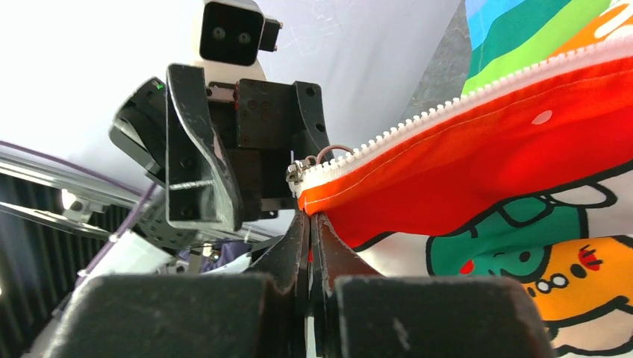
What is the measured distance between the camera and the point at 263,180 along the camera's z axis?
0.763 ft

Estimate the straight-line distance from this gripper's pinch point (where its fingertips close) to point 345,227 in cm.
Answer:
1.7

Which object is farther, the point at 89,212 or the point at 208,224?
the point at 89,212

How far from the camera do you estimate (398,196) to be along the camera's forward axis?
0.143 metres

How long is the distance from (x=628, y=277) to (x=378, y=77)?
1.650ft

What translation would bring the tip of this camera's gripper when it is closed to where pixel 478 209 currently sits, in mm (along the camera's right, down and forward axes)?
(79, -3, 2)

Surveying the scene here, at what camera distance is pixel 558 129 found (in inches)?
4.87

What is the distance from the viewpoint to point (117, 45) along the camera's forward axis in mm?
553

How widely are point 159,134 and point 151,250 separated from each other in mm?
135

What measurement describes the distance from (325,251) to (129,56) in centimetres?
61.9

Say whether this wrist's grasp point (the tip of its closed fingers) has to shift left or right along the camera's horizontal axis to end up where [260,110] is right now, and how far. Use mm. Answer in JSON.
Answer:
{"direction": "left", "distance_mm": 37}

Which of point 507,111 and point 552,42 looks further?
point 552,42

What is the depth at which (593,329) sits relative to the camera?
11.3cm

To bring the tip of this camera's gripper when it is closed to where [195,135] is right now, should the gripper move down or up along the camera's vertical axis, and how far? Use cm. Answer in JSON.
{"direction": "up", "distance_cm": 4.1}

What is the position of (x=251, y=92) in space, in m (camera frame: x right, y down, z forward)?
(-0.044, -0.062, 0.228)

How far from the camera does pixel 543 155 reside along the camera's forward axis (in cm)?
13.2

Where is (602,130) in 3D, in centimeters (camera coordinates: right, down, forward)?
(10.9, -1.9, 12.1)

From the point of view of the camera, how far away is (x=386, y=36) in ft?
1.713

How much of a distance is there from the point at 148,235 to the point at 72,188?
1.930ft

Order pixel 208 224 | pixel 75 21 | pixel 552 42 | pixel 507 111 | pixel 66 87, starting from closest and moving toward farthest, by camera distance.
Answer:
pixel 507 111 < pixel 208 224 < pixel 552 42 < pixel 75 21 < pixel 66 87

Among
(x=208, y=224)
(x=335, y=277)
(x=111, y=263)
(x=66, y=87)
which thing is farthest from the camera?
(x=66, y=87)

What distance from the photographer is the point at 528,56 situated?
0.237m

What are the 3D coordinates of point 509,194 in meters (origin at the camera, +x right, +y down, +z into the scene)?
(0.089, 0.006, 0.147)

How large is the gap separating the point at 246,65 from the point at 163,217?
0.163m

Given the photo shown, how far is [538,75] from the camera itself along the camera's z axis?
11.1 cm

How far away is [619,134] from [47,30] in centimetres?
74.8

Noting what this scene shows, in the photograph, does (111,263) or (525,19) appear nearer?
(525,19)
